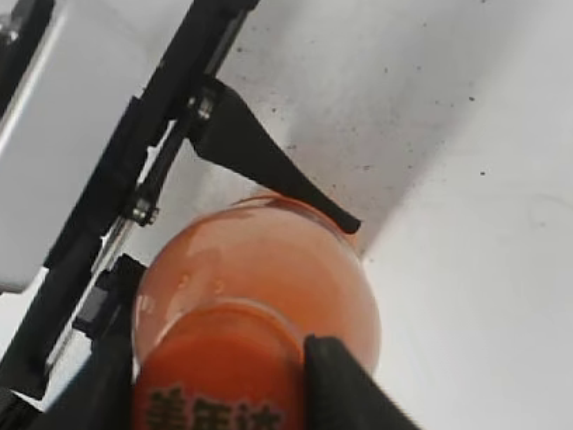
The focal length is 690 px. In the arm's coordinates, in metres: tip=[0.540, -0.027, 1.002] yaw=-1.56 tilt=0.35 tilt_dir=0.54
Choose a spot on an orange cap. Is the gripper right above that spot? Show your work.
Orange cap: at (221, 419)
Going straight down, the gripper lands at: (221, 392)
Error right in the image ≈ 0.002 m
Error up in the image ≈ 0.000 m
Image right, in the arm's axes = (cos(yaw), sin(yaw)) = (cos(-1.56), sin(-1.56)) = (0.011, -1.000)
Image up, in the arm's axes = (-sin(yaw), cos(yaw)) = (1.000, 0.011)
Move = error right × image right + error up × image up = 0.002 × (0.011, -1.000) + 0.000 × (1.000, 0.011) = (0.000, -0.002) m
Goal = tip + move = (0.540, -0.027) + (0.000, -0.002) = (0.540, -0.029) m
Distance to move = √(0.000² + (-0.002)²) = 0.002 m
Lined up (within 0.02 m)? 0.002 < 0.02, so yes
